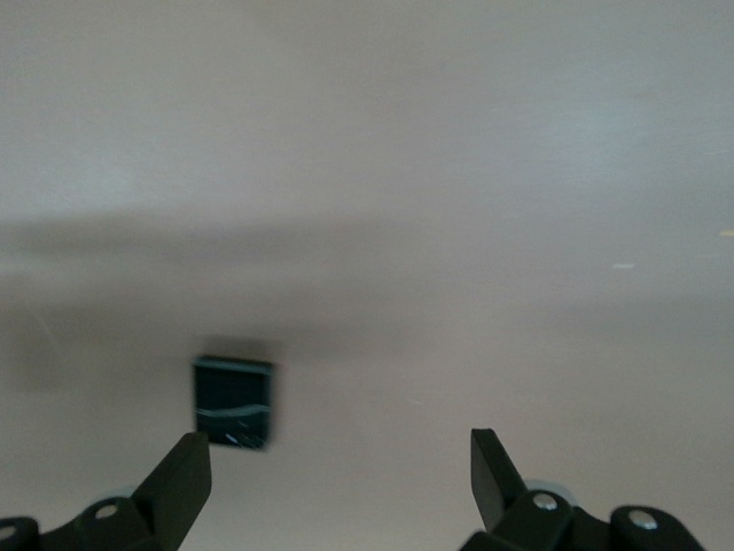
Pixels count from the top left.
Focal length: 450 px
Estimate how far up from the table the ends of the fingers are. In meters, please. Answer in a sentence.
The tips are 0.223 m up.
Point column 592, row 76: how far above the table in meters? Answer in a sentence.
Its height is 0.000 m.
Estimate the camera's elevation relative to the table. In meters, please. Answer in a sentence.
It's 0.370 m up.
